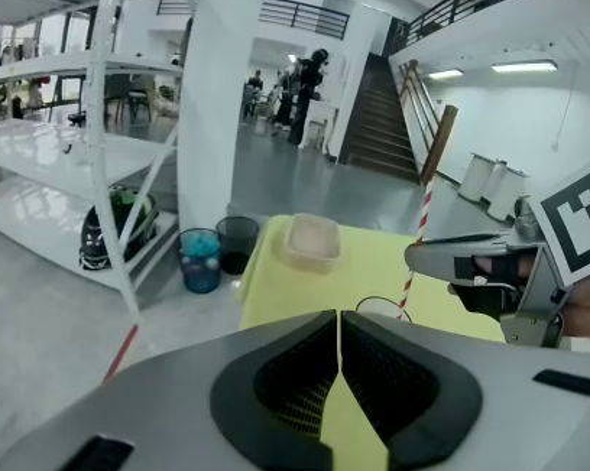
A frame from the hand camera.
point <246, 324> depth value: 0.34 meters.
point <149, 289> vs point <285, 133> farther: Point <285, 133>.
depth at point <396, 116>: 3.46 meters.
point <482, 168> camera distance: 2.51 meters.
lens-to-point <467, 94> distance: 2.95 meters.
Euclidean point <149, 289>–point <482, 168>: 4.11 meters.
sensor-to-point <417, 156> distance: 3.24 meters.
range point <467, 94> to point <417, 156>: 1.98 meters.
